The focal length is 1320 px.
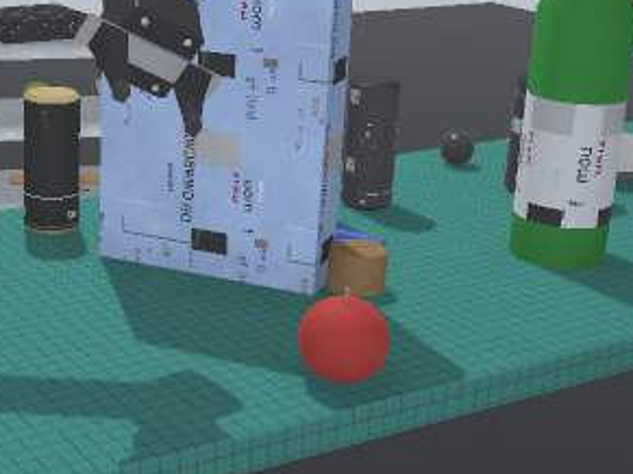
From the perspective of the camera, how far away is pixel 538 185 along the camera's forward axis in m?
1.226

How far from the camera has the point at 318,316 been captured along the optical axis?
952 millimetres

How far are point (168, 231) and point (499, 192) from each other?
44.8cm

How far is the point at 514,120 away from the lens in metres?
1.436

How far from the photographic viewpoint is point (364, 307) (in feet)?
3.140

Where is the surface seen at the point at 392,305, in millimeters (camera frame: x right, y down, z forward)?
(63, 58, 1126)

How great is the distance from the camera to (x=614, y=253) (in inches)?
50.88

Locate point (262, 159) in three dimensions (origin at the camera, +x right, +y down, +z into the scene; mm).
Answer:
(-46, -65, 1111)

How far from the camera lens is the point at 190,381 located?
0.957 metres

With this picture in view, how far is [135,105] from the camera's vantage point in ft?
3.720

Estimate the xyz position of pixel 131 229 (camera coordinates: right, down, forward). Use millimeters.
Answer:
(-166, -7, 1171)

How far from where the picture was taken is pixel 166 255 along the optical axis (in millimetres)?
1168

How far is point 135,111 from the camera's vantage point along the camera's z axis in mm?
1136
